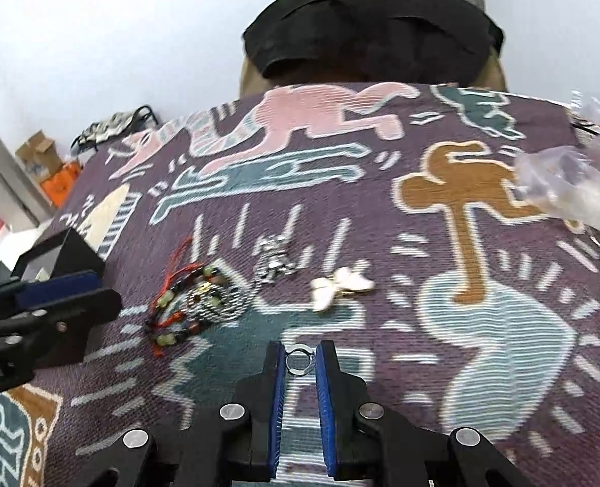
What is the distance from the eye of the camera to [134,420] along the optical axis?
169 millimetres

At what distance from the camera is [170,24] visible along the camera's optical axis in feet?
4.199

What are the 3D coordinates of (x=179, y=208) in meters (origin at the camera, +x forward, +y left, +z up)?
(0.316, 0.127, 0.039)

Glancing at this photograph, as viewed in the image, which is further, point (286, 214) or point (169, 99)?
point (169, 99)

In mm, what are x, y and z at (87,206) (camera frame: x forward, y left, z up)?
(392, 315, 63)

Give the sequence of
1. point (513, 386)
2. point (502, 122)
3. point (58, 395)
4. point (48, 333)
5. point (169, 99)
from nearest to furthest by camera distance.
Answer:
point (48, 333) → point (513, 386) → point (58, 395) → point (502, 122) → point (169, 99)

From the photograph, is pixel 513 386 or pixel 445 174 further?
pixel 445 174

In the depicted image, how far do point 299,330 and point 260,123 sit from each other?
0.296 m

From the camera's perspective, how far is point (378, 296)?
197 millimetres

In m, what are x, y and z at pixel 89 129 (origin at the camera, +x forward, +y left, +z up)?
(1.593, 1.334, 0.766)

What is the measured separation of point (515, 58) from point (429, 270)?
140.8 centimetres

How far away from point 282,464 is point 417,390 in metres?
0.084

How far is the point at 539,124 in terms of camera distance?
28.6 cm

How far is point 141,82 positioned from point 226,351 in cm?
192.8

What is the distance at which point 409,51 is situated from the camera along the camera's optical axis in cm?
44.5

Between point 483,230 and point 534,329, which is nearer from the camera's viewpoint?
point 534,329

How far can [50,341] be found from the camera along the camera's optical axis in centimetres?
10.8

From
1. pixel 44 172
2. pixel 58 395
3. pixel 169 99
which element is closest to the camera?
pixel 58 395

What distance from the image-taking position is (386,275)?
206mm

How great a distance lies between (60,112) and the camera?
1.638 m

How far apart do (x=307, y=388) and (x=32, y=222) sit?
3165mm

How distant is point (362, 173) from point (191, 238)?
0.168 metres

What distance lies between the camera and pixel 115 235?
0.318 metres
